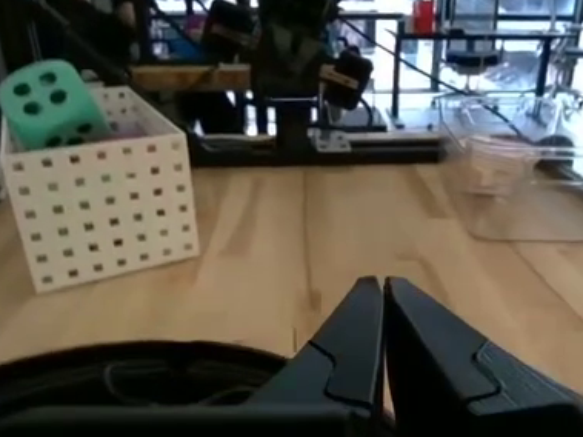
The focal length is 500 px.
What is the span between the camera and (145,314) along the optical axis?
16.28 inches

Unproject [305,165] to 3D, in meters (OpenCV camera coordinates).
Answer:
(0.023, -0.080, 0.756)

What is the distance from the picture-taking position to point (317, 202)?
24.54 inches

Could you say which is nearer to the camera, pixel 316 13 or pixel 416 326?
pixel 416 326

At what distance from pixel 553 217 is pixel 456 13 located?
4671 mm

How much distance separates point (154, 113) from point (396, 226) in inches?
11.23

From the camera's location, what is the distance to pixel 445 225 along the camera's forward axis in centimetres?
54.7

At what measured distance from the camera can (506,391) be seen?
58mm

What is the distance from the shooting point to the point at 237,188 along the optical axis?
67.8cm

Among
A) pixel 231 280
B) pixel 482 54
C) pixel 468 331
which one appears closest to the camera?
pixel 468 331

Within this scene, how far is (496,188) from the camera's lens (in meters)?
0.487

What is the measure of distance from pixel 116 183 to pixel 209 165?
327 mm

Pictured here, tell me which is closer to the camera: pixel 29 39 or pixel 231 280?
pixel 231 280

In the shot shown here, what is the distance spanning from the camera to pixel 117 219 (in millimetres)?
451

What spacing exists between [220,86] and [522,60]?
12.790 ft

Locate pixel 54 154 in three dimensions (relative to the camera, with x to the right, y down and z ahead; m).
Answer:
(-0.182, -0.049, 0.408)

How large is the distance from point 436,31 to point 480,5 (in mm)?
474

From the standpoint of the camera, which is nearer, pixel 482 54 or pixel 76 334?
pixel 76 334

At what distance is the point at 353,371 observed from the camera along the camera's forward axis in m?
0.065

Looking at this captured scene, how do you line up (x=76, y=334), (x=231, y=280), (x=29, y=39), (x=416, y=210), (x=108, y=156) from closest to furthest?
(x=76, y=334) < (x=108, y=156) < (x=231, y=280) < (x=416, y=210) < (x=29, y=39)

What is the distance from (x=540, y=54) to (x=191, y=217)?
196.11 inches

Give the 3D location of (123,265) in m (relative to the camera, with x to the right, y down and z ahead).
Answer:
(-0.150, 0.043, 0.468)

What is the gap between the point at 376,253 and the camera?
1.618 feet
